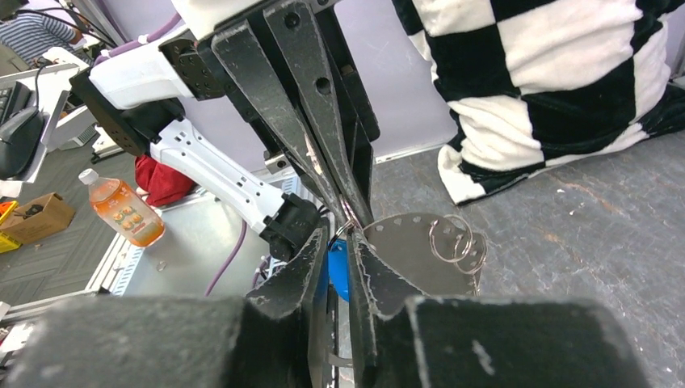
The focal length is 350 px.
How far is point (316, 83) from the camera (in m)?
0.173
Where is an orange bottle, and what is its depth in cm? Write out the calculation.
Pixel: (117, 204)
Opposite edges: (84, 170), (154, 241)
Size in the image = sqrt((154 - 84)**2 + (241 - 170)**2) = 100 px
Actual size ~ 20.4 cm
Distance from the camera = focal length * actual size / size in the image = 350 * 20.4 / 100 = 71.4 cm
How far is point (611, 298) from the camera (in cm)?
43.1
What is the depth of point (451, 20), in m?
0.469
